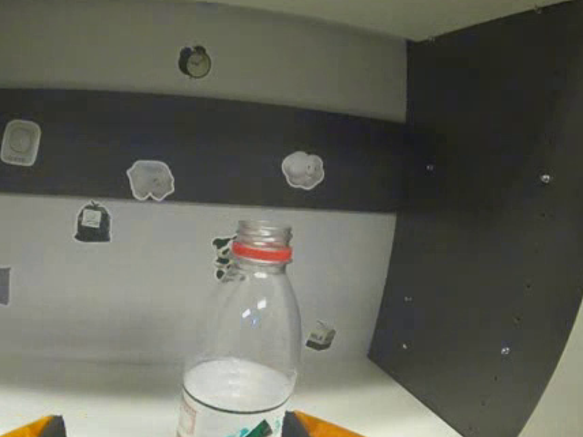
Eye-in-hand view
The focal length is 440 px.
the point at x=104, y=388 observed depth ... 37 centimeters
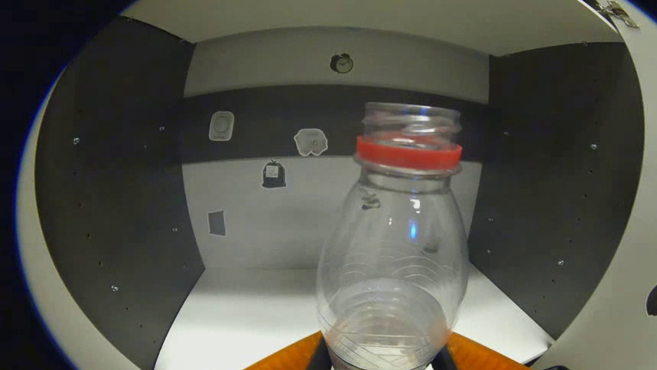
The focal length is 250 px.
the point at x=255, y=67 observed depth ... 31 centimeters
